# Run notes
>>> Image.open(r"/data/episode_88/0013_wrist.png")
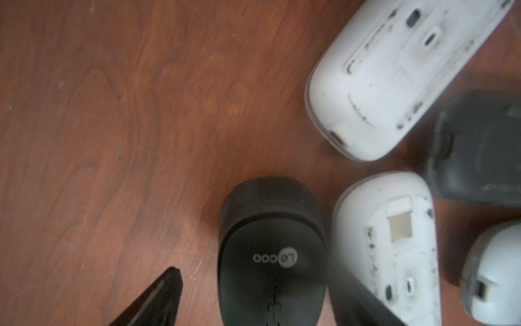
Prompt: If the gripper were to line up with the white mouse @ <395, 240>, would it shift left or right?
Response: right

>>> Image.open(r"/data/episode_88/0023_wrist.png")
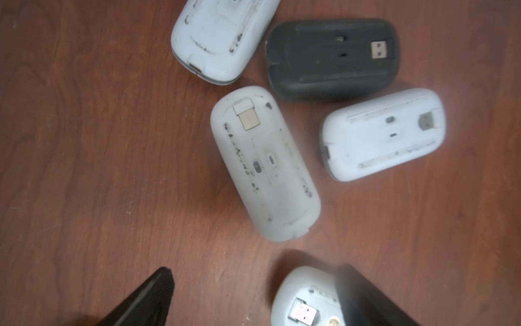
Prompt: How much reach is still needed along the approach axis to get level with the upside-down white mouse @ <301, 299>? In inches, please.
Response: around 0.7 in

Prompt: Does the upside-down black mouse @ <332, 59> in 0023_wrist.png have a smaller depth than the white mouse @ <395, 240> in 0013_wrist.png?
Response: no

